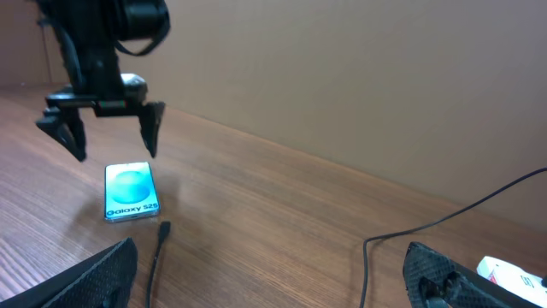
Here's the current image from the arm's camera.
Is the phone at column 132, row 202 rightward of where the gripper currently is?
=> No
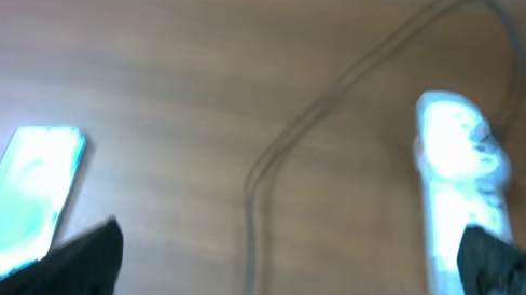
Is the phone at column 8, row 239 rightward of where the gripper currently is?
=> No
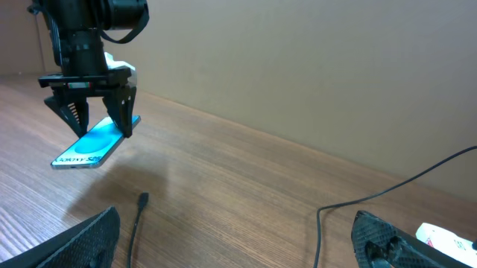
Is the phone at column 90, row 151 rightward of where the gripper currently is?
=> No
